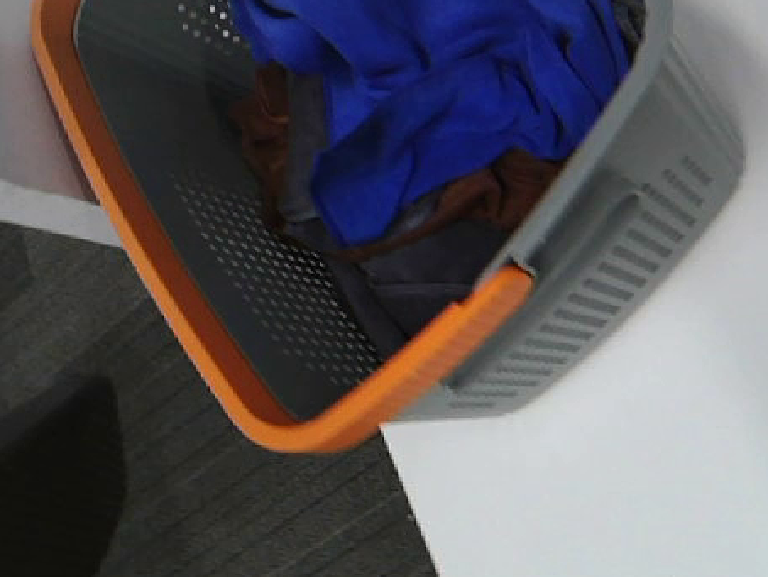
Locate the grey perforated plastic basket and estimate the distance from the camera (centimeters). Answer in JSON.
=> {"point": [628, 285], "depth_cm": 43.3}
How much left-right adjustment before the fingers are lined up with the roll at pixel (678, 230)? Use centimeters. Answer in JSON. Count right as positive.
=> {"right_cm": null}
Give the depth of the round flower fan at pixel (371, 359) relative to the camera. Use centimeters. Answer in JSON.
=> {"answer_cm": null}
